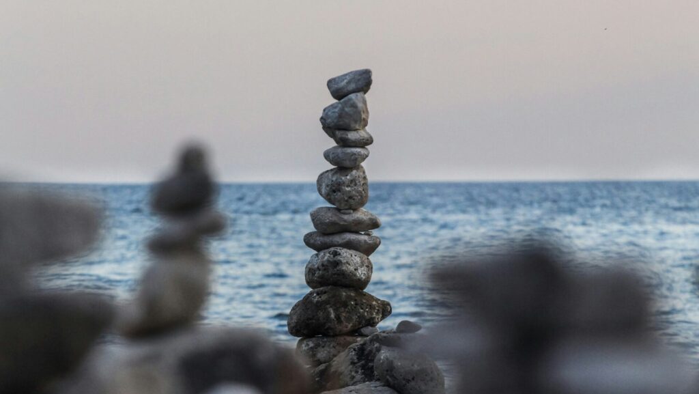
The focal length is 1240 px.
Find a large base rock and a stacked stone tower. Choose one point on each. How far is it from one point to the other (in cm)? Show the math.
Large base rock: at (336, 312), depth: about 313.9 cm
Stacked stone tower: at (340, 233), depth: about 321.3 cm
Difference across the image: about 19.9 cm
Depth difference = 321.3 - 313.9 = 7.4 cm
Straight-line distance = sqrt(difference across the image^2 + depth difference^2) = sqrt(19.9^2 + 7.4^2) = 21.2 cm
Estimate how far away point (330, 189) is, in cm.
318.5
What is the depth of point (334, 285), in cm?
318.9
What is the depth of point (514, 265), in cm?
134.3
